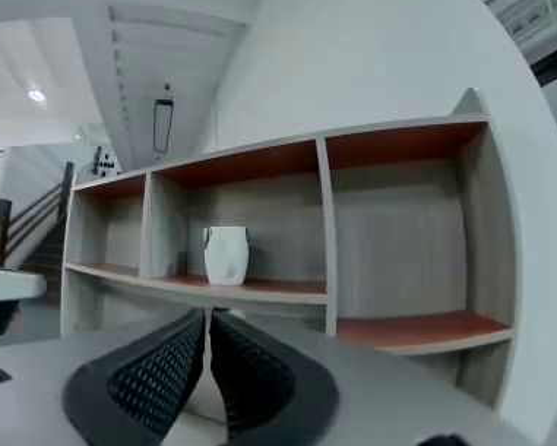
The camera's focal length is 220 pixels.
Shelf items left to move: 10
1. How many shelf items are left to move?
10 items
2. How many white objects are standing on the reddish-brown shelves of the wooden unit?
There is one white object on the shelves.
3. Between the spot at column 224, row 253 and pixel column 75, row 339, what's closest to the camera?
Pixel column 75, row 339, I think.
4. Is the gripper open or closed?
Nearly closed
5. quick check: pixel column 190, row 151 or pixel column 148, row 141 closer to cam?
Pixel column 148, row 141 is closer.
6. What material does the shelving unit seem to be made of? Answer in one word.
Wood
